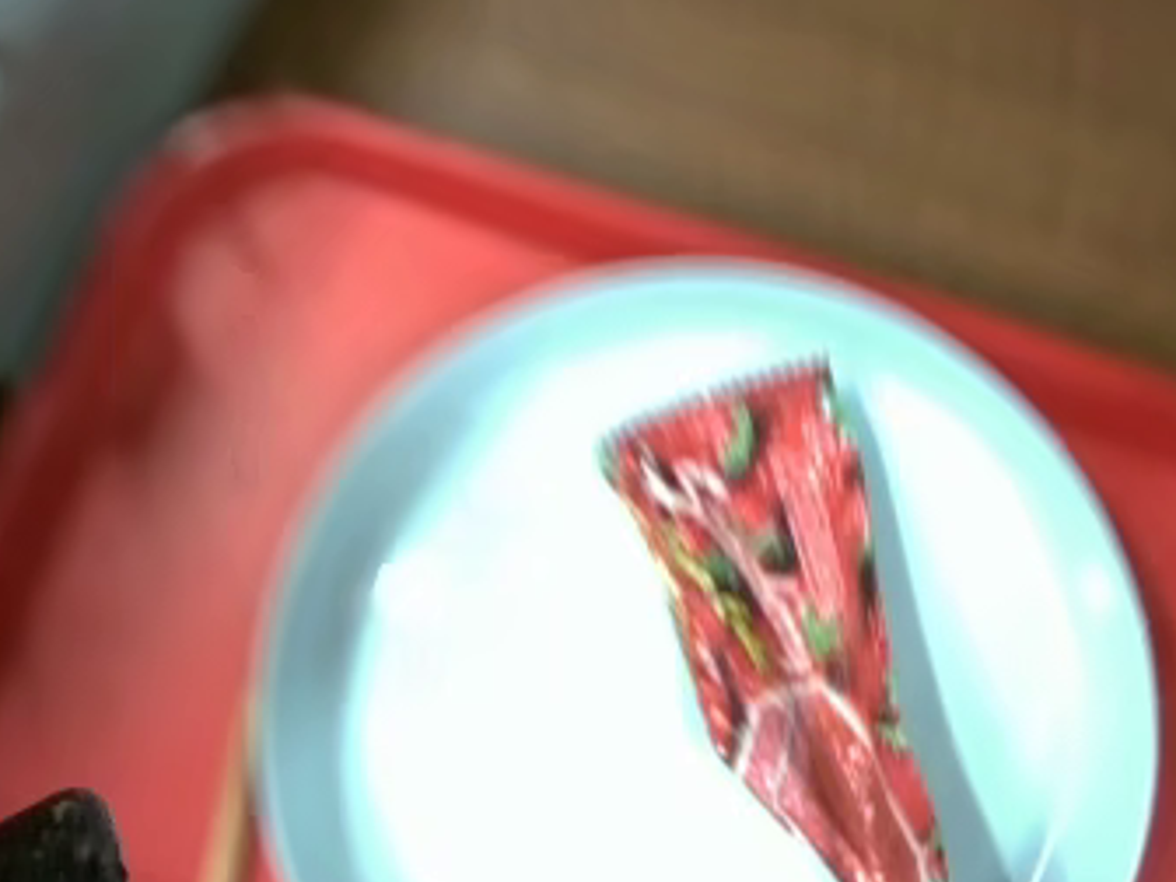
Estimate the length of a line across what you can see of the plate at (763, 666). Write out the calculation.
Physical size ≈ 18.5 cm
Edges: (264, 666), (1149, 666)
Apparent size = 1149 - 264 = 885 px
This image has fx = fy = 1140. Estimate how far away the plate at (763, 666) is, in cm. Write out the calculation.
Distance = focal length * physical size / apparent size = 1140 * 18.5 / 885 = 23.8 cm
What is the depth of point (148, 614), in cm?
27.4
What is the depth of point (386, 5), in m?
0.303
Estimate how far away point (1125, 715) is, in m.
0.224
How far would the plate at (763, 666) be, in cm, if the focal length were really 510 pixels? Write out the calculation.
Distance = focal length * physical size / apparent size = 510 * 18.5 / 885 = 10.7 cm
